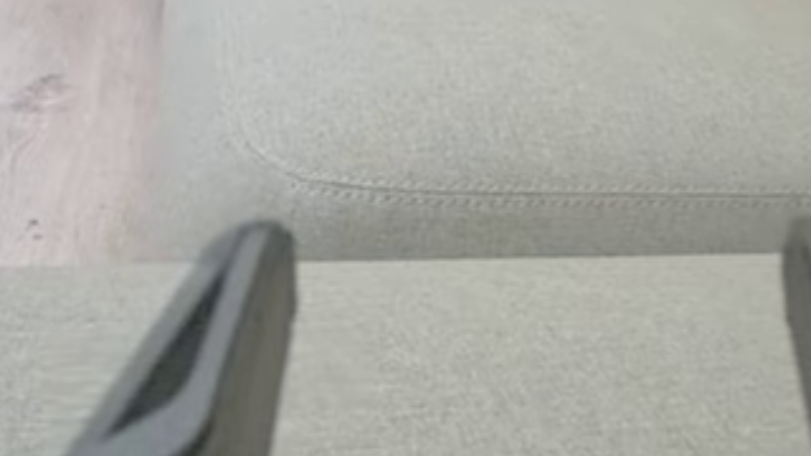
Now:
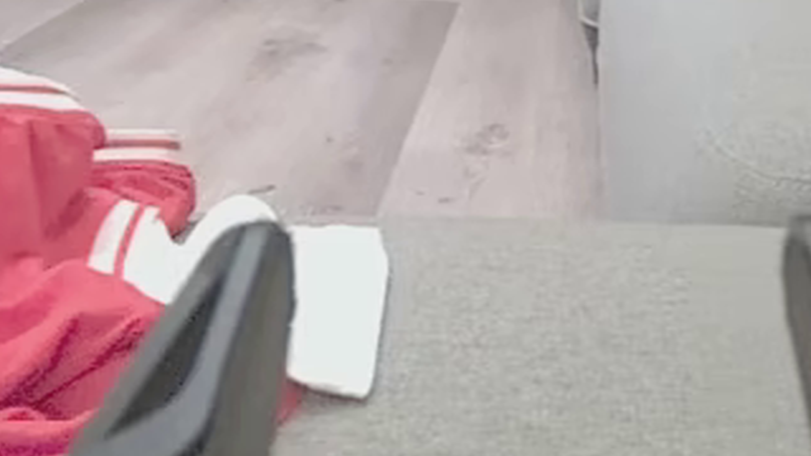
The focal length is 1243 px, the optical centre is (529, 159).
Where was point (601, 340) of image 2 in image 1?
out of view
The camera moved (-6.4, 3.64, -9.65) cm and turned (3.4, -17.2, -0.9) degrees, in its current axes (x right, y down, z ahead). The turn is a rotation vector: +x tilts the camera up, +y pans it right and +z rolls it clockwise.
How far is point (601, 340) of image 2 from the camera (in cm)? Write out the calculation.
In image 1: out of view, so can't triangulate
Depth: about 39.4 cm
